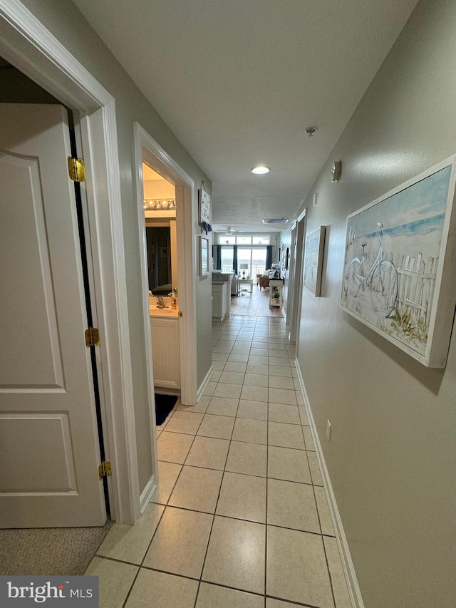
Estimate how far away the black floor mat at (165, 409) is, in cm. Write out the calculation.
Edges: (158, 393), (158, 426)
Physical size ≈ 34.6 cm
Size in pixels = 426 − 393 = 33 px
Focal length ≈ 240 px
Depth = focal length × physical size ÷ size in pixels = 240 × 34.6 ÷ 33 = 251.6 cm
